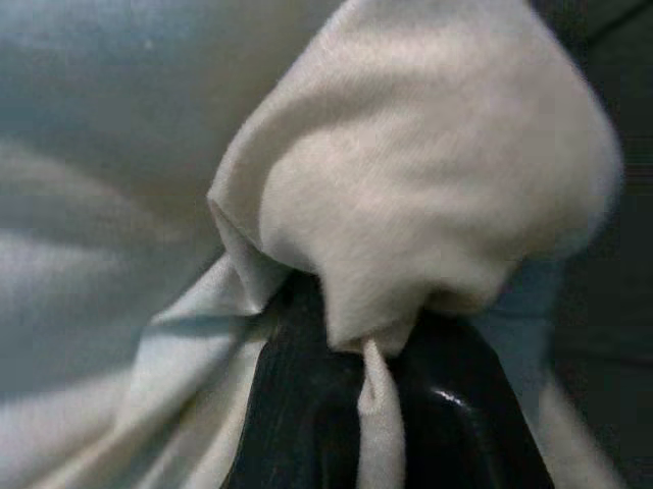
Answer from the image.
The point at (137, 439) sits eight centimetres from the camera.
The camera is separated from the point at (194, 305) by eight centimetres.
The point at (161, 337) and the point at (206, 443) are two centimetres apart.
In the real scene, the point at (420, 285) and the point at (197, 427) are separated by five centimetres, point to point.
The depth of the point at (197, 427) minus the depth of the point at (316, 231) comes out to two centimetres.
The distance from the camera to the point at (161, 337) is eight centimetres.
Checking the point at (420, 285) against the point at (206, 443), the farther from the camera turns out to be the point at (206, 443).
